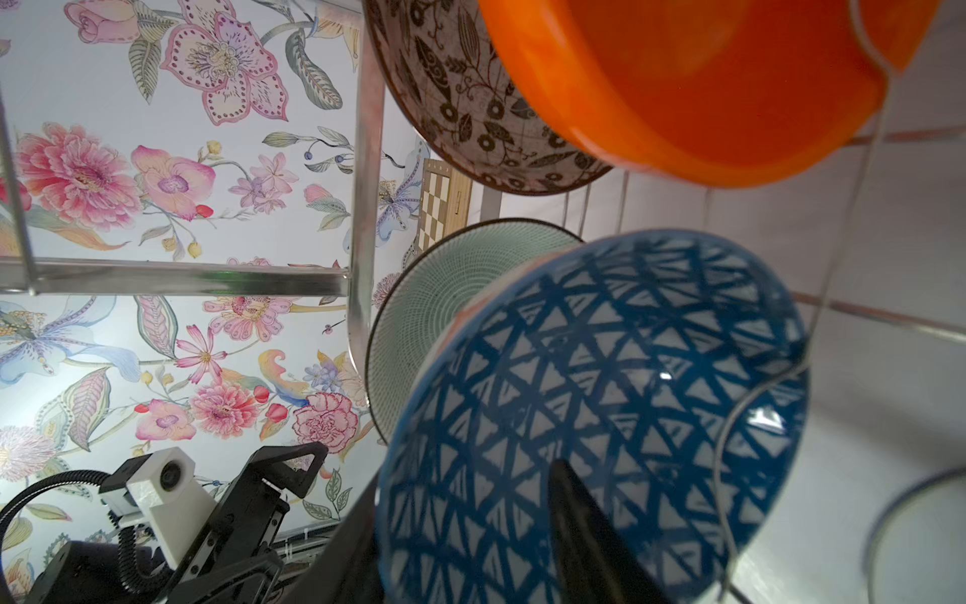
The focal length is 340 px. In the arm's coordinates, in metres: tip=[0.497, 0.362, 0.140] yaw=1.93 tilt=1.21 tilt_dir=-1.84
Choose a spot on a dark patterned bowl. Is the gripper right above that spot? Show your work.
Dark patterned bowl: at (461, 101)
Going straight down, the gripper lands at: (643, 450)
Error right in the image ≈ -0.037 m
Error up in the image ≈ 0.134 m
Image right, in the arm's axes = (cos(yaw), sin(yaw)) = (cos(1.93), sin(1.93)) = (-0.352, 0.936)
Image up, in the arm's axes = (-sin(yaw), cos(yaw)) = (-0.936, -0.352)
Move = error right × image right + error up × image up = -0.037 × (-0.352, 0.936) + 0.134 × (-0.936, -0.352) = (-0.112, -0.082) m
Goal = tip + move = (0.497, 0.362) + (-0.112, -0.082) = (0.385, 0.280) m
Distance to move = √((-0.112)² + (-0.082)²) = 0.139 m
Lined up (within 0.02 m)? 0.139 ≥ 0.02, so no
